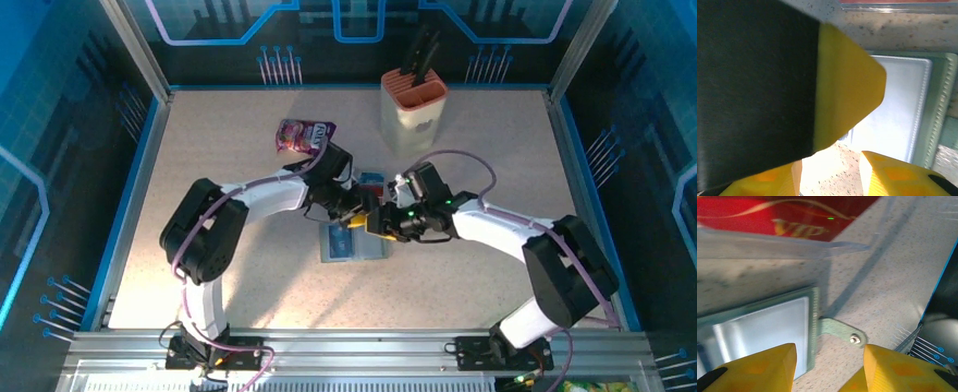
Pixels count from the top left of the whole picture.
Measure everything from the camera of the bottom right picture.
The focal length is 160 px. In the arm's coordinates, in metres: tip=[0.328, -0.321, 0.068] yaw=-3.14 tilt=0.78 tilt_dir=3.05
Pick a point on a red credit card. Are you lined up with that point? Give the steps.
Red credit card: at (778, 216)
Where the gripper would land, going straight down: (788, 317)
Error right in the picture ≈ -0.008 m
Error up in the picture ≈ 0.071 m
Picture right, in the arm's axes = (cos(yaw), sin(yaw)) = (cos(-3.14), sin(-3.14)) = (-1.000, -0.002)
Picture up, in the arm's axes = (-sin(yaw), cos(yaw)) = (0.002, -1.000)
Move = error right × picture right + error up × picture up = -0.008 × (-1.000, -0.002) + 0.071 × (0.002, -1.000) = (0.008, -0.071) m
Target = tip + move = (0.328, -0.321) + (0.008, -0.071) = (0.336, -0.392) m
Length of the move = √(0.008² + (-0.071)²) = 0.071 m
Lined up (within 0.02 m)? 0.071 ≥ 0.02, so no
